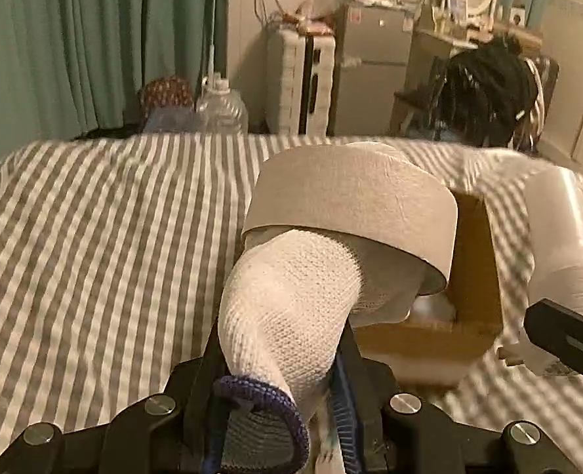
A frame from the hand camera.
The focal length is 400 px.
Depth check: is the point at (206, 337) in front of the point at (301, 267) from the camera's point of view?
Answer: No
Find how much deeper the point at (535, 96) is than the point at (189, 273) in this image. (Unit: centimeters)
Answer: About 84.5 centimeters
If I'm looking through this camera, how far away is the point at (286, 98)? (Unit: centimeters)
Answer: About 184.9 centimeters
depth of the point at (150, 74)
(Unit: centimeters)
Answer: About 207.7 centimeters
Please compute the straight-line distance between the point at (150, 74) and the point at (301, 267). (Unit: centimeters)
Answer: About 232.5 centimeters
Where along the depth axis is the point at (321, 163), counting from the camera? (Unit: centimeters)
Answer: About 12.6 centimeters
